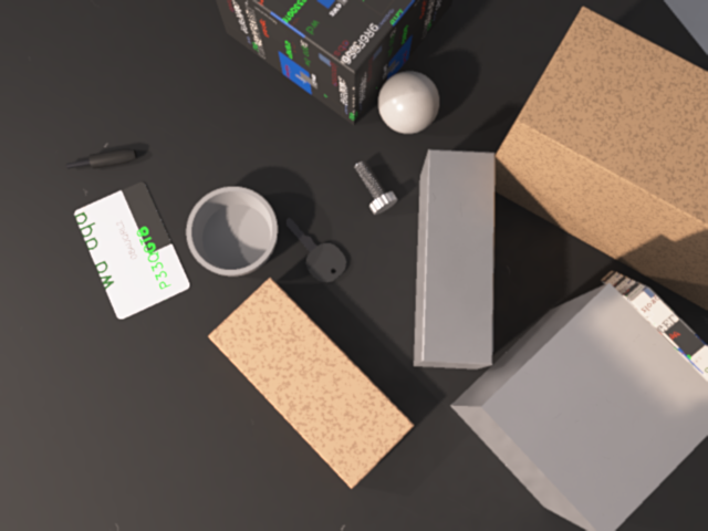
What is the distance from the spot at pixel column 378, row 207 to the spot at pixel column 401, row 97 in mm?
76
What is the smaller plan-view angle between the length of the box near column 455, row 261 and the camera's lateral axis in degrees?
87
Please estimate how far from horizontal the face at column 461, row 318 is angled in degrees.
0
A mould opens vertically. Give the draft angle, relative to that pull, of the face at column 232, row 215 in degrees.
90
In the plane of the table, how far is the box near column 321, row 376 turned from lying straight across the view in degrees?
46
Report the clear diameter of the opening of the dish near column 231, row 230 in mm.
55
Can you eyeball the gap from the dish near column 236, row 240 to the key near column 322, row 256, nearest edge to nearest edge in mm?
9
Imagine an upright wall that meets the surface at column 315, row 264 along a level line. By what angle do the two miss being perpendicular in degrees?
0
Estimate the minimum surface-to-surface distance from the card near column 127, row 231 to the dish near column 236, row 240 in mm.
17
